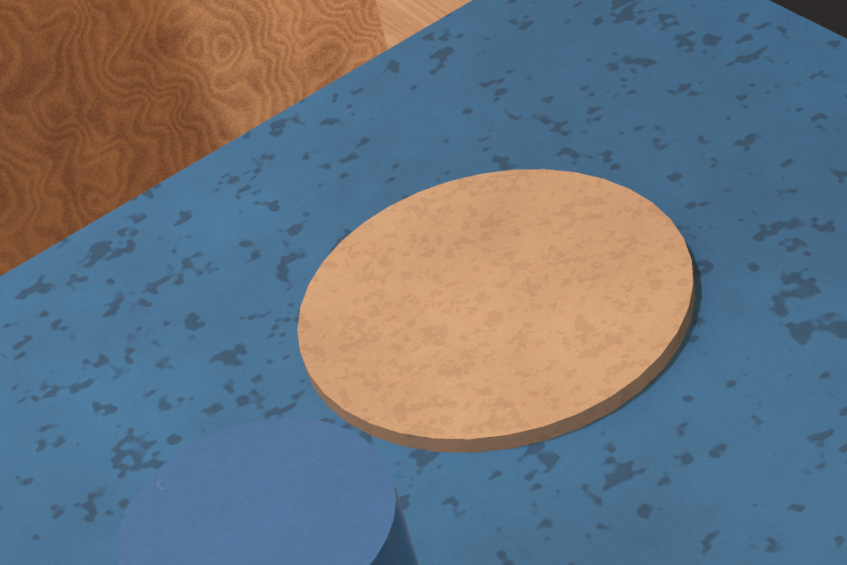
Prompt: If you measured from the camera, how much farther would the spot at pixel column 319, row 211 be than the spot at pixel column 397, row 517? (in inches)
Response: 11.2in.

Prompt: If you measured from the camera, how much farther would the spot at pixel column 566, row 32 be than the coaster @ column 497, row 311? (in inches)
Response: 3.2in.

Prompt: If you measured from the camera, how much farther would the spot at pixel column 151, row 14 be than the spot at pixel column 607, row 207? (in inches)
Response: 9.8in.

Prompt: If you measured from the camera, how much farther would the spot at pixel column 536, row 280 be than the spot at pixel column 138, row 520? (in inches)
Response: 9.4in.

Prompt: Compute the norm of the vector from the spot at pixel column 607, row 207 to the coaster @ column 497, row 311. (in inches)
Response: 1.5in.

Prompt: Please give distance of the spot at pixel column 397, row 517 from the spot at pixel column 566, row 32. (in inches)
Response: 13.2in.

